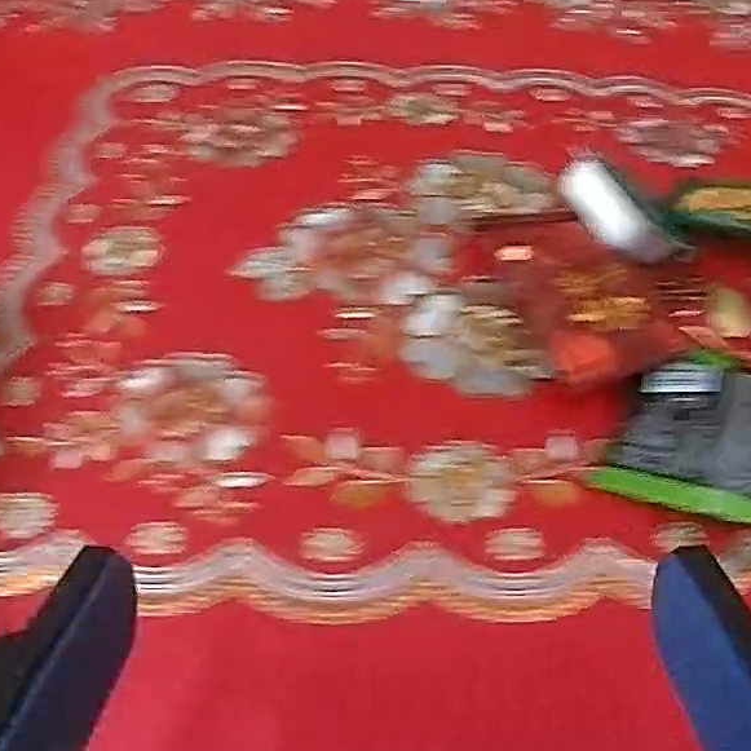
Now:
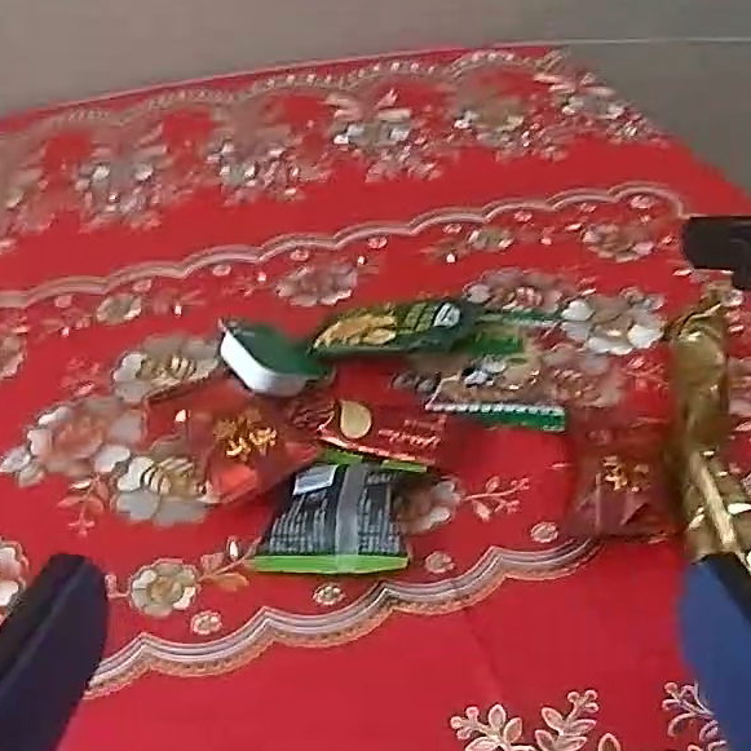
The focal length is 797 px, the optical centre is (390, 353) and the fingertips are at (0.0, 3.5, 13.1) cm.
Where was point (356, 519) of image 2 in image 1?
[745, 445]
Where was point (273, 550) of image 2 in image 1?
[624, 461]
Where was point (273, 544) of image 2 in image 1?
[626, 454]
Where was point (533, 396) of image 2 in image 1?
out of view
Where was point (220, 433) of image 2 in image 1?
[568, 287]
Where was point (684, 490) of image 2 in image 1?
out of view
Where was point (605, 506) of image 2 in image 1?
out of view
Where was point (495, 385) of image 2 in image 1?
out of view
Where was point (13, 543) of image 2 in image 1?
[250, 374]
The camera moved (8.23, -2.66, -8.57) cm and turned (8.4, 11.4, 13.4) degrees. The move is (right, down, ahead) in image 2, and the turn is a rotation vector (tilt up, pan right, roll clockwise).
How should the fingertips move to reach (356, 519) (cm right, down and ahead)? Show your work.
In image 1: (745, 445)
Lens distortion: too large to triangulate
Depth by eye ≈ 32.1 cm
Right of the camera = (x - centre x) * depth / focal length = (356 - 390) * 32.1 / 797 = -1.4 cm
Down from the camera = (y - centre y) * depth / focal length = (519 - 353) * 32.1 / 797 = 6.7 cm
From the fingertips = (right, down, depth) - fingertips = (-1.4, 6.7, 32.1) - (0.0, 3.5, 13.1) = (-1.4, 3.2, 19.0) cm
Between the fingers? no
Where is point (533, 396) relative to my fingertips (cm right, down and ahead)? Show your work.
In image 1: out of view, so can't triangulate
Depth by eye ≈ 39.1 cm
Right of the camera = (x - centre x) * depth / focal length = (533 - 390) * 39.1 / 797 = 7.0 cm
Down from the camera = (y - centre y) * depth / focal length = (396 - 353) * 39.1 / 797 = 2.1 cm
From the fingertips = (right, down, depth) - fingertips = (7.0, 2.1, 39.1) - (0.0, 3.5, 13.1) = (7.0, -1.4, 26.0) cm
Between the fingers? no
